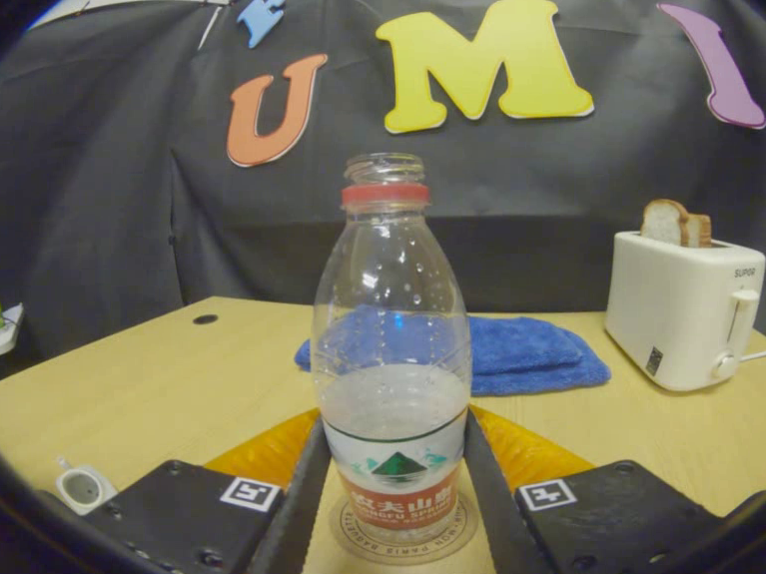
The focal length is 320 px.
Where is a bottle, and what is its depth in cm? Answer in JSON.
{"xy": [391, 322], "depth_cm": 9.6}
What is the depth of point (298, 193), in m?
0.62
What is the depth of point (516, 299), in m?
0.50
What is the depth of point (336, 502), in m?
0.17
